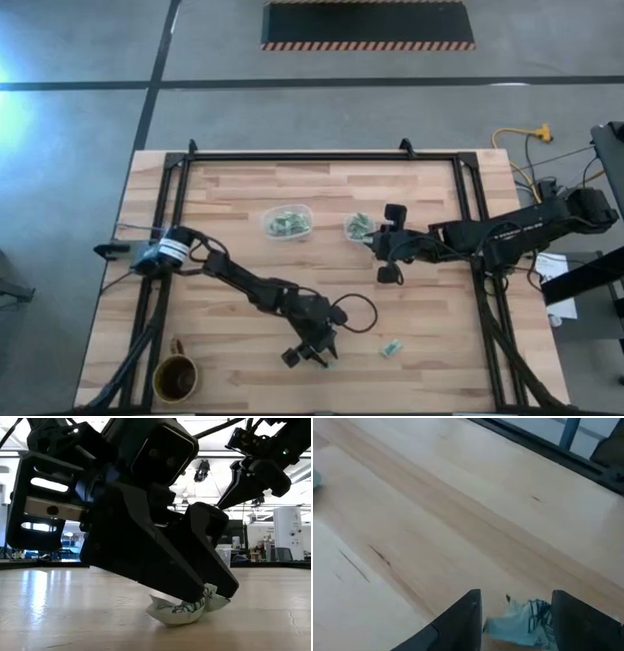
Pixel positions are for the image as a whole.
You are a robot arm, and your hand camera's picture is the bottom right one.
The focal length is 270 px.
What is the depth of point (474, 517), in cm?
15.6
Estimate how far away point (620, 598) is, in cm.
12.9
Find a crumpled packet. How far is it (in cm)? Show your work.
Pixel: (520, 625)
Endpoints: (522, 645), (539, 599)
Size in the image = √((539 − 522)² + (645 − 599)²) = 49 px
True size ≈ 1.9 cm
Distance from the camera = focal length × true size / size in the image = 270 × 1.9 / 49 = 10.5 cm
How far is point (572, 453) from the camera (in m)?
0.196
